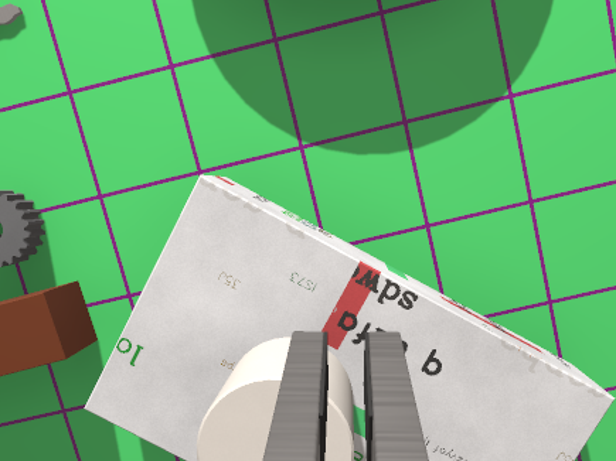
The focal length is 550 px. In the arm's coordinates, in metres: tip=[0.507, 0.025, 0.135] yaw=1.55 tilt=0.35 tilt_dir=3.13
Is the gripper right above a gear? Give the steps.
Gear: at (14, 224)
Spot straight below the gripper: (347, 272)
Error right in the image ~ -0.161 m
Error up in the image ~ 0.018 m
Image right, in the arm's axes = (cos(yaw), sin(yaw)) = (cos(1.55), sin(1.55)) = (0.021, 1.000)
Image up, in the arm's axes = (-sin(yaw), cos(yaw)) = (-1.000, 0.021)
Move = error right * image right + error up * image up = -0.161 * (0.021, 1.000) + 0.018 * (-1.000, 0.021) = (-0.021, -0.161) m
New position = tip + move = (0.507, 0.025) + (-0.021, -0.161) = (0.486, -0.136) m
Distance to move = sqrt((-0.021)**2 + (-0.161)**2) = 0.162 m
Lined up (within 0.02 m)? 0.162 >= 0.02, so no
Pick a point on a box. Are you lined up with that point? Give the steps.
Box: at (302, 280)
Spot straight below the gripper: (347, 272)
Error right in the image ~ -0.019 m
Error up in the image ~ -0.004 m
Image right, in the arm's axes = (cos(yaw), sin(yaw)) = (cos(1.55), sin(1.55)) = (0.021, 1.000)
Image up, in the arm's axes = (-sin(yaw), cos(yaw)) = (-1.000, 0.021)
Move = error right * image right + error up * image up = -0.019 * (0.021, 1.000) + (-0.004) * (-1.000, 0.021) = (0.004, -0.019) m
New position = tip + move = (0.507, 0.025) + (0.004, -0.019) = (0.511, 0.006) m
Distance to move = sqrt(0.004**2 + (-0.019)**2) = 0.019 m
Lined up (within 0.02 m)? 0.019 < 0.02, so yes
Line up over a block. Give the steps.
Block: at (30, 331)
Spot straight below the gripper: (347, 272)
Error right in the image ~ -0.146 m
Error up in the image ~ -0.031 m
Image right, in the arm's axes = (cos(yaw), sin(yaw)) = (cos(1.55), sin(1.55)) = (0.021, 1.000)
Image up, in the arm's axes = (-sin(yaw), cos(yaw)) = (-1.000, 0.021)
Move = error right * image right + error up * image up = -0.146 * (0.021, 1.000) + (-0.031) * (-1.000, 0.021) = (0.028, -0.147) m
New position = tip + move = (0.507, 0.025) + (0.028, -0.147) = (0.535, -0.122) m
Distance to move = sqrt(0.028**2 + (-0.147)**2) = 0.150 m
Lined up already (within 0.02 m)? 0.150 >= 0.02, so no
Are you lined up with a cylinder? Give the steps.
Cylinder: at (248, 427)
Spot straight below the gripper: (347, 272)
Error right in the image ~ -0.034 m
Error up in the image ~ -0.047 m
Image right, in the arm's axes = (cos(yaw), sin(yaw)) = (cos(1.55), sin(1.55)) = (0.021, 1.000)
Image up, in the arm's axes = (-sin(yaw), cos(yaw)) = (-1.000, 0.021)
Move = error right * image right + error up * image up = -0.034 * (0.021, 1.000) + (-0.047) * (-1.000, 0.021) = (0.046, -0.035) m
New position = tip + move = (0.507, 0.025) + (0.046, -0.035) = (0.553, -0.010) m
Distance to move = sqrt(0.046**2 + (-0.035)**2) = 0.058 m
Lined up (within 0.02 m)? 0.058 >= 0.02, so no
